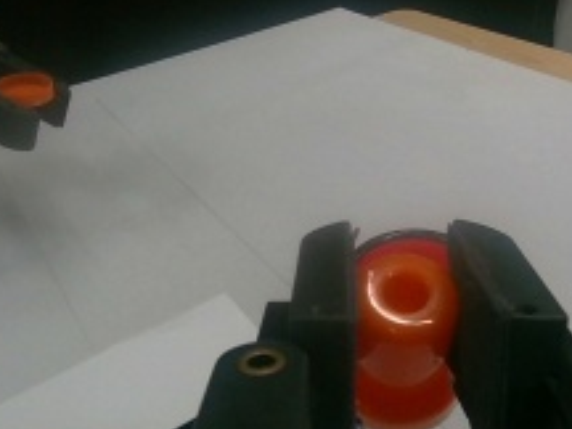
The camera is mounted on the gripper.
estimated depth of the point at 247,231 (m) = 0.331
the point at 96,104 depth (m) = 0.507
the point at 59,380 depth from viewpoint (m) = 0.258
the point at 59,91 camera distance (m) = 0.315
